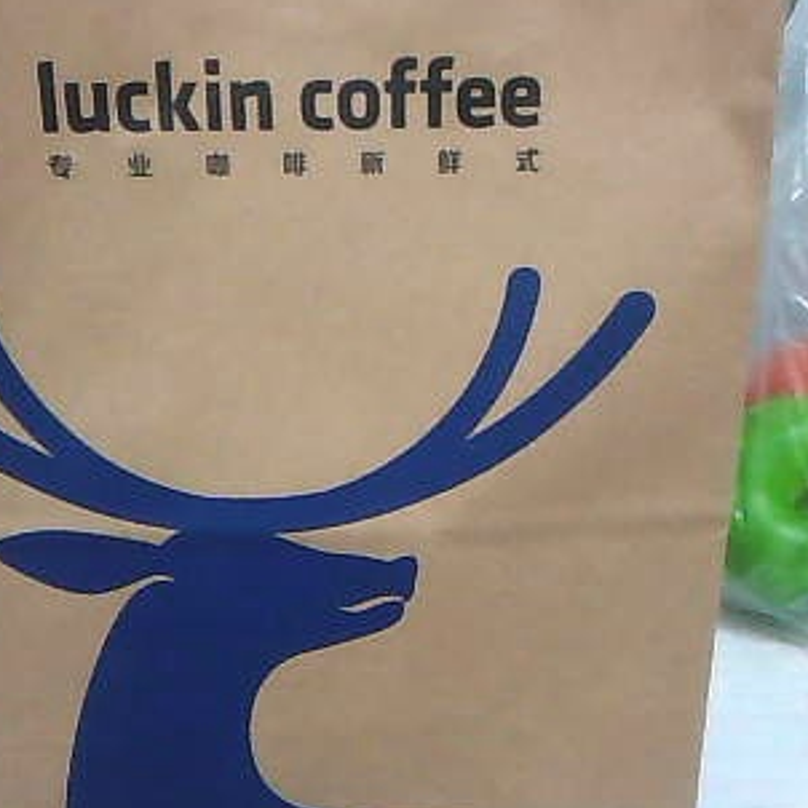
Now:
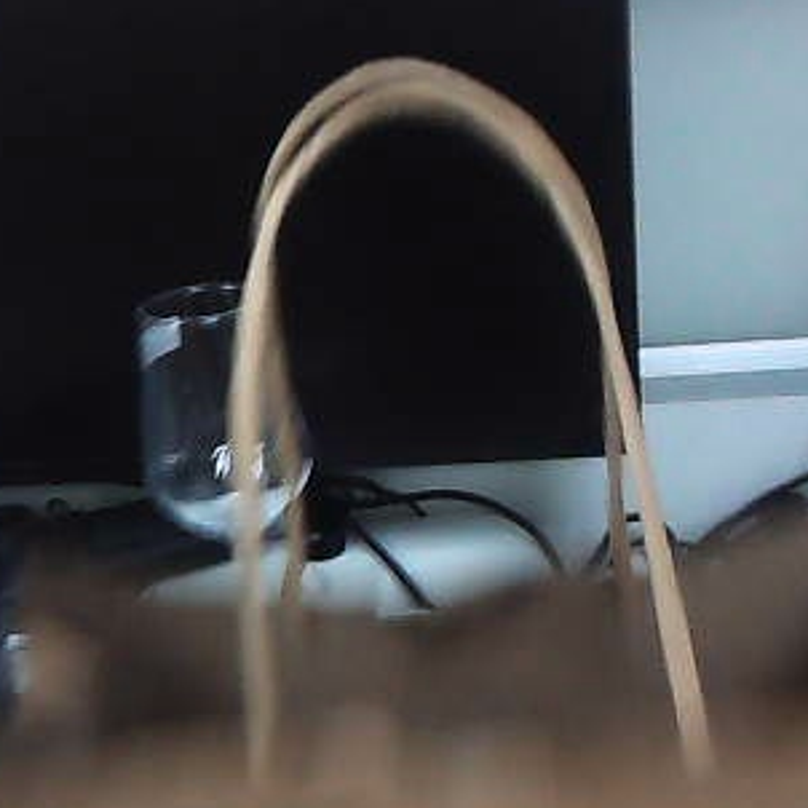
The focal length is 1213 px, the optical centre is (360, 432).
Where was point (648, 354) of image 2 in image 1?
hidden
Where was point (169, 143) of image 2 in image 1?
out of view
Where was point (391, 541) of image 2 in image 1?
hidden
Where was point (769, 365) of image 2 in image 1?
hidden
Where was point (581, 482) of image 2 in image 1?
hidden
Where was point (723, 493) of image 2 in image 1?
hidden
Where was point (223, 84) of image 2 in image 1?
out of view
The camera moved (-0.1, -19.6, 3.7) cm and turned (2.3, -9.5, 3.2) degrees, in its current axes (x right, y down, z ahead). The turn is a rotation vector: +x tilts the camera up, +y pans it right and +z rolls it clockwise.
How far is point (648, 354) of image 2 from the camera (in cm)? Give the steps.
Match in image 1: hidden, so can't triangulate
Depth by eye ~ 77.9 cm
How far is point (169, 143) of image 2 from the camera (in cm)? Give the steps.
Match in image 1: out of view, so can't triangulate
Depth by eye ~ 63.9 cm
